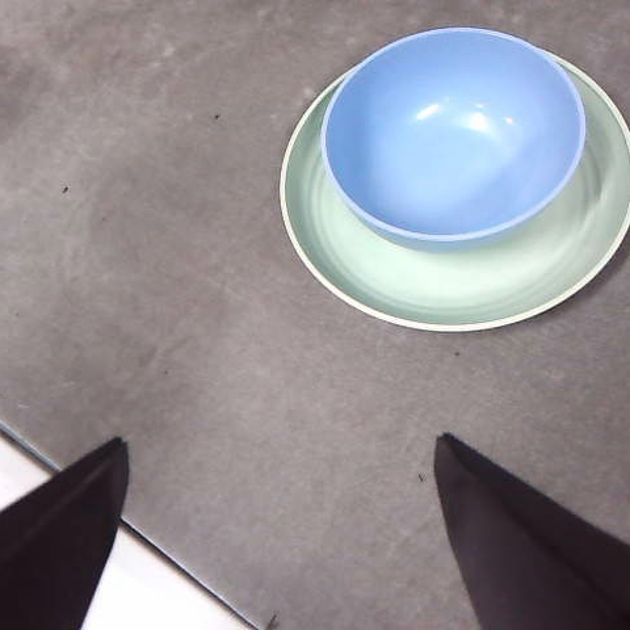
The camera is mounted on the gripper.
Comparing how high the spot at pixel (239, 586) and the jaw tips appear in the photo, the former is lower.
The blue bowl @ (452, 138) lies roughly 31.8 centimetres from the fingertips.
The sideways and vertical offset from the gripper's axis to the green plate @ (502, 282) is 12.7 centimetres to the right and 3.5 centimetres down.
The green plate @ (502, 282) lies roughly 25.7 centimetres from the fingertips.
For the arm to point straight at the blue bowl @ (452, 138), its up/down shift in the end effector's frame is 3.9 centimetres up.
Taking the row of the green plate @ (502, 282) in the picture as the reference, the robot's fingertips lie below it.
